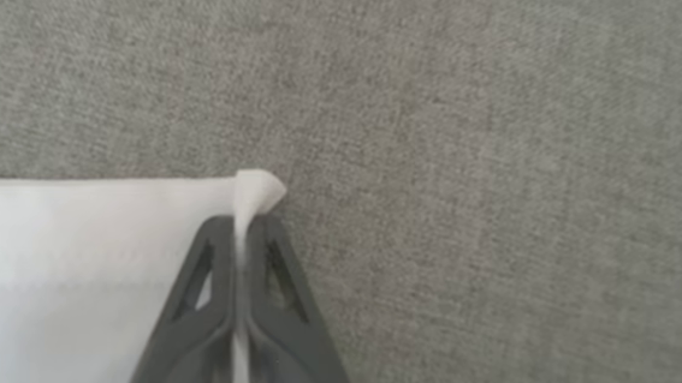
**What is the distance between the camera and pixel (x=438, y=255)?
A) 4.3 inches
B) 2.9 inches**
A)

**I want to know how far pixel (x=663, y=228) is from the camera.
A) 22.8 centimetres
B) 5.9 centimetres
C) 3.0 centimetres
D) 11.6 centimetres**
D)

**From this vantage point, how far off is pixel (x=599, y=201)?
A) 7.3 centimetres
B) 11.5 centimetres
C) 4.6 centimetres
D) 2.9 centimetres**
B)

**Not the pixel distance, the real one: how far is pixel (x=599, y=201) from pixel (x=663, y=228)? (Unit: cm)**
1.3 centimetres

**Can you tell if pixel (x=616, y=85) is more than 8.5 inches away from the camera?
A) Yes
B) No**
B)

